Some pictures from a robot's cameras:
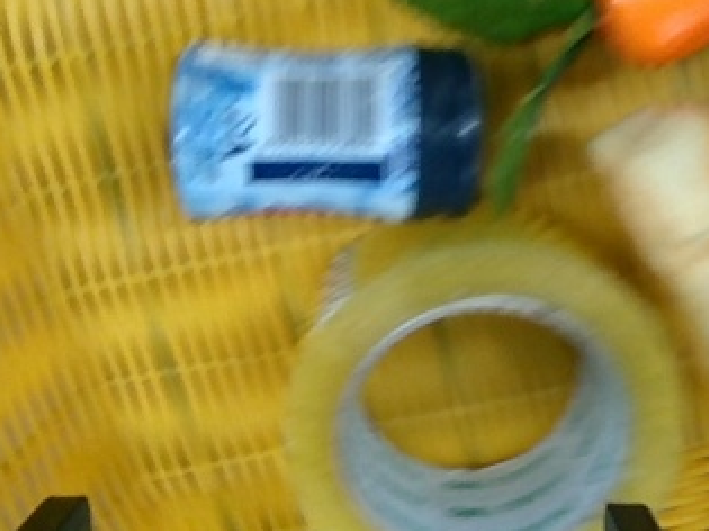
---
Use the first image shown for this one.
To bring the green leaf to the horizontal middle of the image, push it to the left.
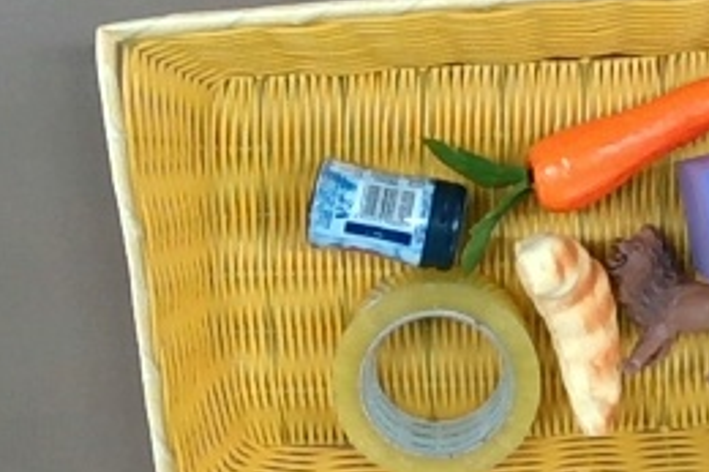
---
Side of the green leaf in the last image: right.
